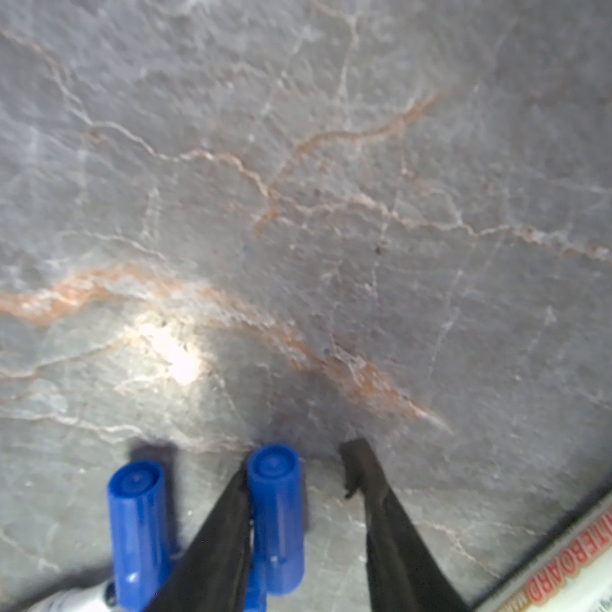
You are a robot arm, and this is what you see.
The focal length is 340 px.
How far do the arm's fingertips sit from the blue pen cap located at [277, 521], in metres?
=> approx. 0.014 m
